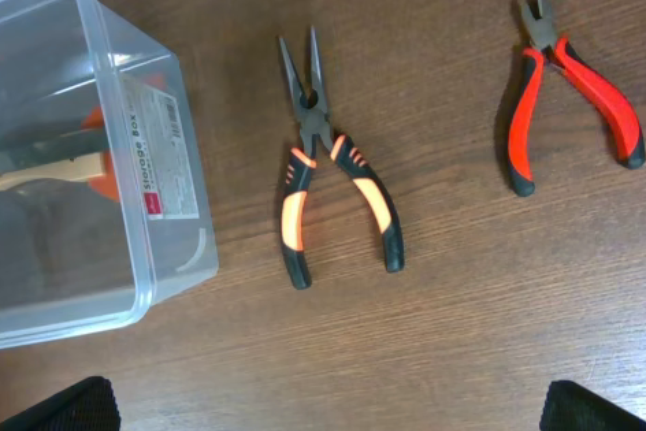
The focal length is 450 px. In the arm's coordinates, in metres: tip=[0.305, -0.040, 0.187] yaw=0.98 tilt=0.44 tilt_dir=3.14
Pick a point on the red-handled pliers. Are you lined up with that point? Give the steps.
Red-handled pliers: at (601, 92)
Where the gripper would land: (407, 274)
Offset right in the image ≈ 0.104 m
Offset up in the image ≈ 0.106 m
Image right, in the arm's axes = (cos(yaw), sin(yaw)) = (cos(0.98), sin(0.98)) = (0.557, 0.830)
Image up, in the arm's axes = (-sin(yaw), cos(yaw)) = (-0.830, 0.557)
Move = offset right * image right + offset up * image up = 0.104 * (0.557, 0.830) + 0.106 * (-0.830, 0.557) = (-0.030, 0.145) m
Goal = tip + move = (0.305, -0.040) + (-0.030, 0.145) = (0.275, 0.105) m
Length of the move = sqrt((-0.030)^2 + 0.145^2) = 0.148 m
Lined up (within 0.02 m)? 0.148 >= 0.02, so no
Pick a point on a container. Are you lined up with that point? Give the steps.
Container: at (36, 263)
Where the gripper would land: (407, 274)
Offset right in the image ≈ -0.303 m
Offset up in the image ≈ -0.003 m
Image right, in the arm's axes = (cos(yaw), sin(yaw)) = (cos(0.98), sin(0.98)) = (0.557, 0.830)
Image up, in the arm's axes = (-sin(yaw), cos(yaw)) = (-0.830, 0.557)
Move = offset right * image right + offset up * image up = -0.303 * (0.557, 0.830) + (-0.003) * (-0.830, 0.557) = (-0.166, -0.253) m
Goal = tip + move = (0.305, -0.040) + (-0.166, -0.253) = (0.139, -0.293) m
Length of the move = sqrt((-0.166)^2 + (-0.253)^2) = 0.303 m
Lined up (within 0.02 m)? 0.303 >= 0.02, so no
